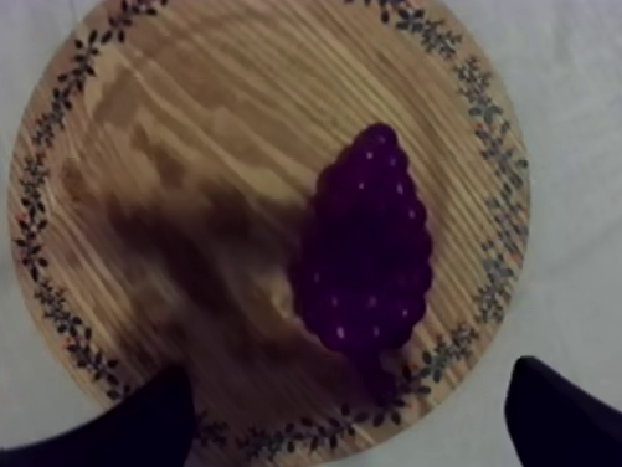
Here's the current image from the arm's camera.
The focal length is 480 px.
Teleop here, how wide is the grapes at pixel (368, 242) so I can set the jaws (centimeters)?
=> roughly 7.8 cm
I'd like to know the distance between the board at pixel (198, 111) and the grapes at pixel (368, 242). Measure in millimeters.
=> I get 129 mm.
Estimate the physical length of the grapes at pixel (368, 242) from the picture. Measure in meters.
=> Around 0.125 m long.
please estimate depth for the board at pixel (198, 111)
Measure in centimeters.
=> I'd say 27.5 cm.
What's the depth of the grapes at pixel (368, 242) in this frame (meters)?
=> Approximately 0.273 m.
